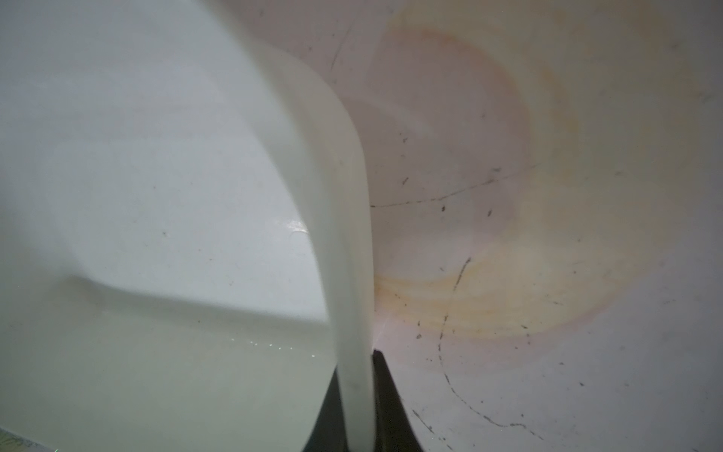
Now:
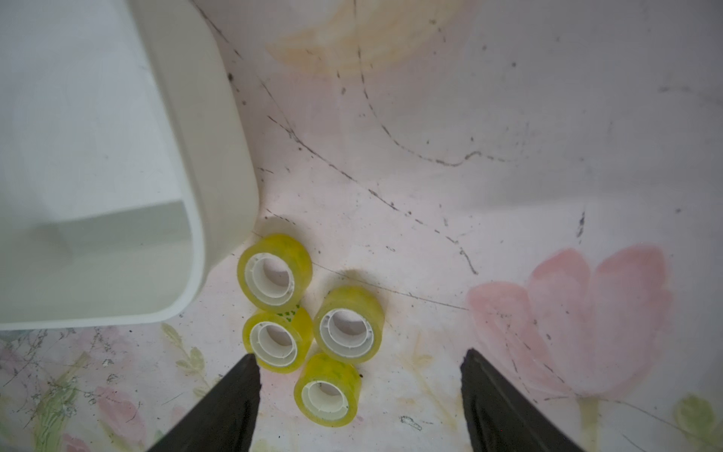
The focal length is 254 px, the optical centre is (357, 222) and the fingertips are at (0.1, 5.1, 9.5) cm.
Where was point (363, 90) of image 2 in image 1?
[437, 344]
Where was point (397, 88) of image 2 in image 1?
[469, 356]
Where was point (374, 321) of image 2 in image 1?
out of view
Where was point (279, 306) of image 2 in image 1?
out of view
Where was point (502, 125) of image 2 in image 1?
[552, 417]
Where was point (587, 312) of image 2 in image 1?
out of view
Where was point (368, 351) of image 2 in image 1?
out of view
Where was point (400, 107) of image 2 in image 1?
[467, 369]
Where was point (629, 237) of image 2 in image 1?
out of view
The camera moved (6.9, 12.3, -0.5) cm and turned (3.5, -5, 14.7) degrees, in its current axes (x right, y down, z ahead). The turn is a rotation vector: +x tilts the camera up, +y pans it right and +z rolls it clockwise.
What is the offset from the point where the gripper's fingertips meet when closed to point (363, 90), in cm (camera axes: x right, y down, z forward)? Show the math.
Match in image 1: (437, 344)
Lens distortion: small
Corrected for the turn = (437, 344) rotated by (-3.5, 5, -14.7) degrees = (498, 339)
Shift in y = 339 - 90 = 249 px
Pixels from centre = 339 - 222 = 117 px
Depth = (focal length * move down - pixels from centre * move ahead) / shift = (254 * 12.3 - 117 * (-0.5)) / 249 = (3124.2 - (-58.5)) / 249 = 3182.7 / 249 = 12.8 cm
Right of the camera ≈ 0.3 cm
Down from the camera ≈ -6.2 cm
From the fingertips = (right, down, depth) - fingertips = (0.3, -6.2, 12.8) - (0.1, 5.1, 9.5) = (0.2, -11.3, 3.3) cm
Between the fingers? no
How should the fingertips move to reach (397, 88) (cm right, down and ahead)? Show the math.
Match in image 1: (469, 356)
Lens distortion: small
Corrected for the turn = (469, 356) rotated by (-3.5, 5, -14.7) degrees = (536, 345)
Shift in y = 345 - 88 = 257 px
Pixels from centre = 345 - 222 = 123 px
Depth = (focal length * move down - pixels from centre * move ahead) / shift = (254 * 12.3 - 123 * (-0.5)) / 257 = (3124.2 - (-61.5)) / 257 = 3185.7 / 257 = 12.4 cm
Right of the camera ≈ 1.9 cm
Down from the camera ≈ -6.1 cm
From the fingertips = (right, down, depth) - fingertips = (1.9, -6.1, 12.4) - (0.1, 5.1, 9.5) = (1.8, -11.2, 2.9) cm
Between the fingers? no
